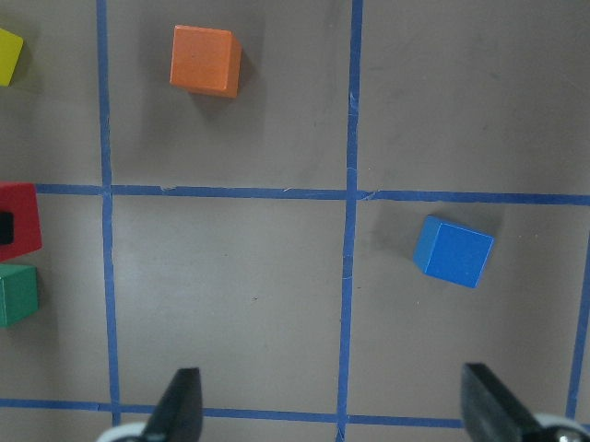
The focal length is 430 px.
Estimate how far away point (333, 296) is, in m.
0.438
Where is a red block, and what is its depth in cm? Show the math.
Pixel: (17, 195)
Endpoints: (20, 183), (20, 254)
Apparent size = 254 − 183 = 71 px
Actual size ≈ 5.0 cm
Distance from the camera = focal length × actual size / apparent size = 430 × 5.0 / 71 = 30.3 cm
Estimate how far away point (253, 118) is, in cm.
41.5
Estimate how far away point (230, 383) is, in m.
0.456
